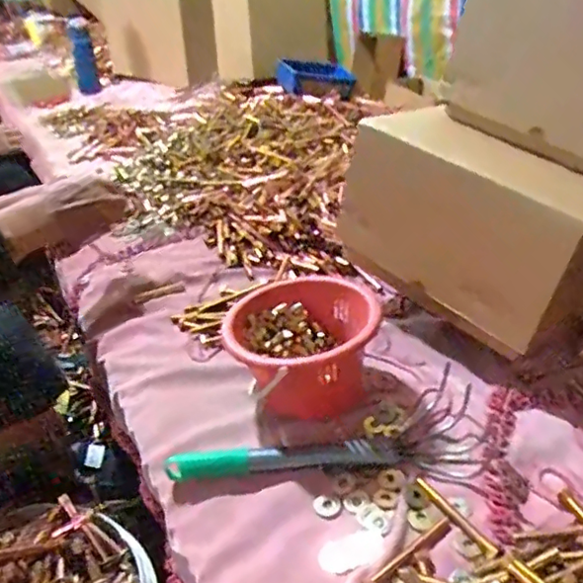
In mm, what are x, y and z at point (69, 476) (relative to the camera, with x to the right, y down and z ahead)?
(-376, 314, 984)

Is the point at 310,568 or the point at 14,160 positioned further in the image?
the point at 14,160

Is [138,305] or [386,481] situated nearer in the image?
[386,481]

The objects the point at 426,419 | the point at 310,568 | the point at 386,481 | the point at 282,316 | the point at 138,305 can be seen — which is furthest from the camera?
the point at 138,305

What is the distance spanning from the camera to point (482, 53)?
77.7 cm

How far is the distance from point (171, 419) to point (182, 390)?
44 mm

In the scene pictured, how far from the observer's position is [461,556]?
521 millimetres

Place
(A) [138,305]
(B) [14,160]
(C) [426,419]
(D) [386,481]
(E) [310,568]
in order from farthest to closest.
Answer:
(B) [14,160], (A) [138,305], (C) [426,419], (D) [386,481], (E) [310,568]

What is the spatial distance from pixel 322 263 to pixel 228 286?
15.4 cm

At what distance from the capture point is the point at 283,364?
1.970ft

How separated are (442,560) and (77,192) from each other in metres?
0.69

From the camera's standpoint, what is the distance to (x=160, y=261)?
1.00m

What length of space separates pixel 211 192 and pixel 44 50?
1692 millimetres

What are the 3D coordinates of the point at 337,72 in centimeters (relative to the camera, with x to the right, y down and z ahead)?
(13.0, -61.8, 163.9)

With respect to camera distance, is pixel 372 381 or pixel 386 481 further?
pixel 372 381

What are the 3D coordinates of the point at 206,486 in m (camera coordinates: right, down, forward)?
(-0.090, 0.205, 0.611)

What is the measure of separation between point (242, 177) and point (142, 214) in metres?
0.21

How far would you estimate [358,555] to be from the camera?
0.53 meters

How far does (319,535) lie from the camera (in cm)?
56.1

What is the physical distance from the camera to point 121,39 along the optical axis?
2.35 m

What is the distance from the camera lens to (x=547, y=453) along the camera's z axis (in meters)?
0.60

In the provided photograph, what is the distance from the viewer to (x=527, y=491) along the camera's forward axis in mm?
570

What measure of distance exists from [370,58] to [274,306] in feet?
4.46
